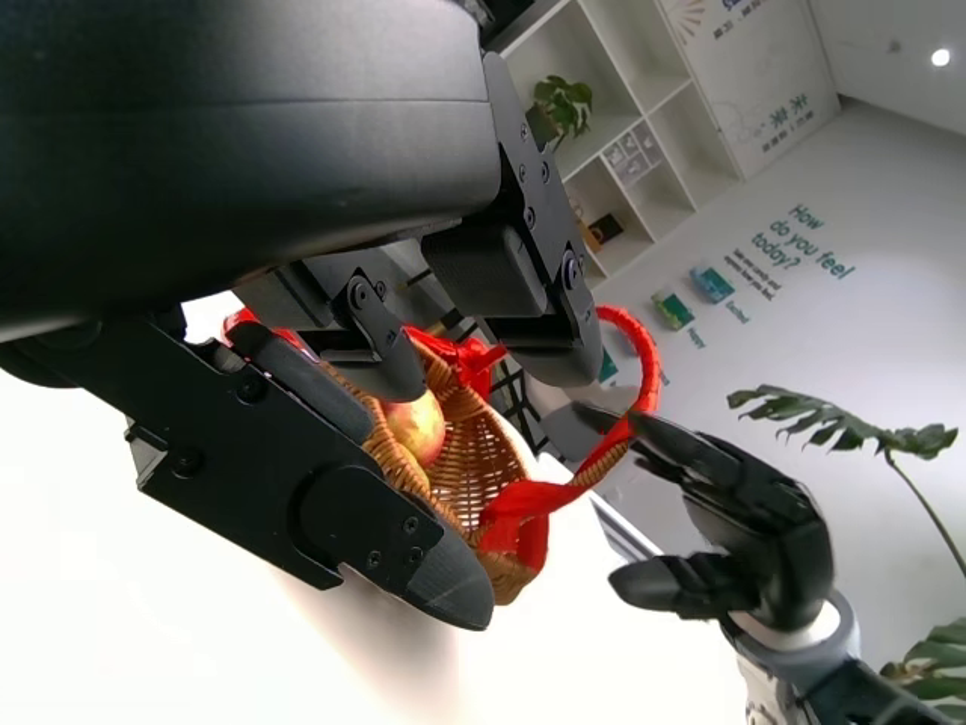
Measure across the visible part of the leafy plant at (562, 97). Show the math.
Physical span ≈ 38.5 cm
Edges: (553, 75), (579, 135)
Apparent span = √((579 − 553)² + (135 − 75)²) = 65 px
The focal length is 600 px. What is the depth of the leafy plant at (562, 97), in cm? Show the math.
Distance from the camera = focal length × physical span / apparent span = 600 × 38.5 / 65 = 355.4 cm
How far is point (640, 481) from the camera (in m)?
3.114
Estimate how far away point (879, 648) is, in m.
2.167
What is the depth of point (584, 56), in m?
3.586
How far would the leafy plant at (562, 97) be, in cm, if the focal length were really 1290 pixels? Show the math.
Distance from the camera = focal length × physical span / apparent span = 1290 × 38.5 / 65 = 764.1 cm
